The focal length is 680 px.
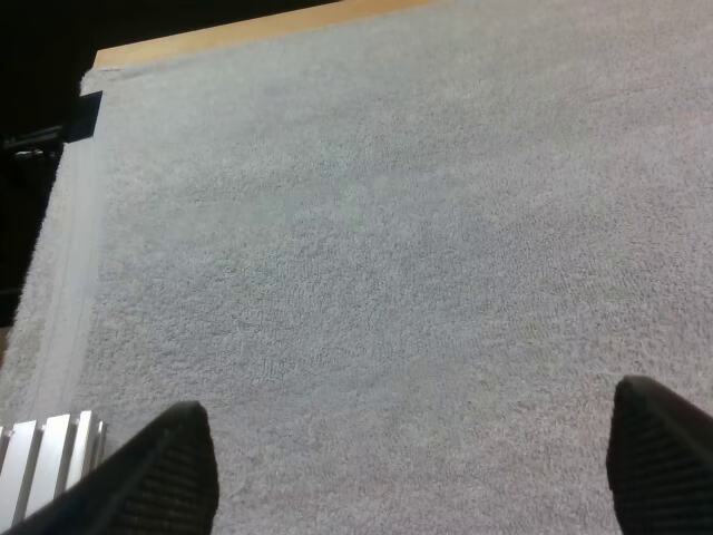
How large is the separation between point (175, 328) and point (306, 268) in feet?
0.249

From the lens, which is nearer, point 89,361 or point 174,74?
point 89,361

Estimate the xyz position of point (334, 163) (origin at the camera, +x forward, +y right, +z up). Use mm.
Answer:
(418, -22, 72)

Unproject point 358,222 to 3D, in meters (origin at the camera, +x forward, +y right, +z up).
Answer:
(0.384, -0.007, 0.032)

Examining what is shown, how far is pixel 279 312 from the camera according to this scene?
353 mm

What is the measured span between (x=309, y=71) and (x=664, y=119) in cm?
23.7

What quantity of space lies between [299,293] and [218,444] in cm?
8.8

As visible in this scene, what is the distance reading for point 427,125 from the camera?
42.6cm

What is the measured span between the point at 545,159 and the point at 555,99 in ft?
0.177

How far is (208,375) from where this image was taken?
33.7 cm

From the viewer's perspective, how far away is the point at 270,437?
0.310 metres

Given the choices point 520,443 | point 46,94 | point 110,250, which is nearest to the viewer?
point 520,443

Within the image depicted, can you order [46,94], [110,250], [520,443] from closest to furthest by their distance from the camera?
[520,443] → [110,250] → [46,94]

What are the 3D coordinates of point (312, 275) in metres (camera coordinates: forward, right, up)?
(0.364, -0.032, 0.002)

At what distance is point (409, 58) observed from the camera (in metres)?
0.472

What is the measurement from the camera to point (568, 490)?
0.273 m

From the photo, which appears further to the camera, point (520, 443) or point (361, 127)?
point (361, 127)

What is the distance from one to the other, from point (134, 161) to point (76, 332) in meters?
0.136

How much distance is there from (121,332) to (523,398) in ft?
0.690

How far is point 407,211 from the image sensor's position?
38.3 cm

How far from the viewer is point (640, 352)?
0.305 meters

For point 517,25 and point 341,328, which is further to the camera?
point 517,25

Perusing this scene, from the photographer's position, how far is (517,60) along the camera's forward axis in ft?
1.475
